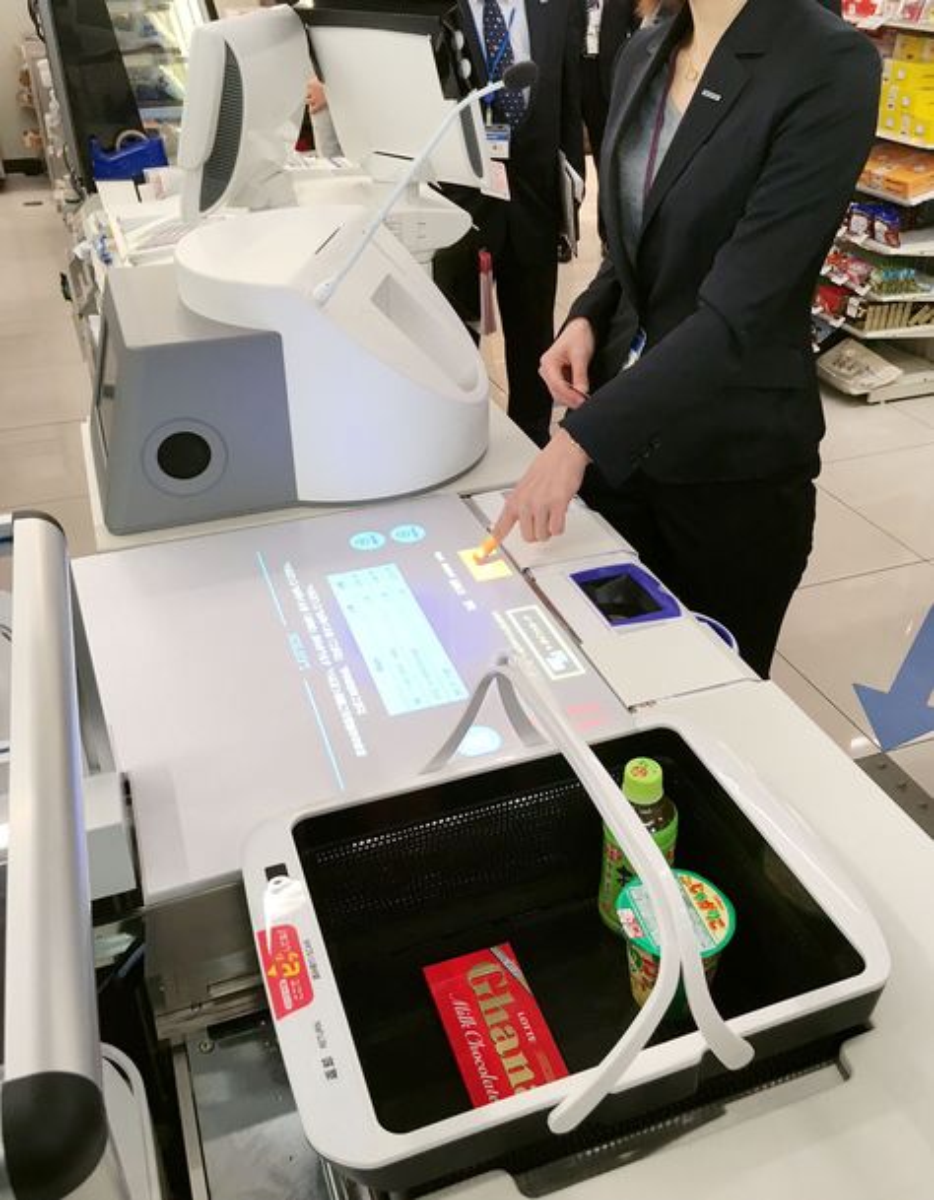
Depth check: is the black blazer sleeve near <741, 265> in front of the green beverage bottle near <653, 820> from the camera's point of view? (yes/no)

no

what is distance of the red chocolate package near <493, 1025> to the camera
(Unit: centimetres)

It's about 124.7 centimetres away.

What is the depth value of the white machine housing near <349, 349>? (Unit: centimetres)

Maybe 165.4 centimetres.

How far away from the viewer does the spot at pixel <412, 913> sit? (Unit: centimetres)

Somewhere near 131.3 centimetres.

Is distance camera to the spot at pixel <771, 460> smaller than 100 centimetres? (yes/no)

no

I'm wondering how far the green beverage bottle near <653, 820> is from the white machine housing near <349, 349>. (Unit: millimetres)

Somewhere around 629 millimetres.

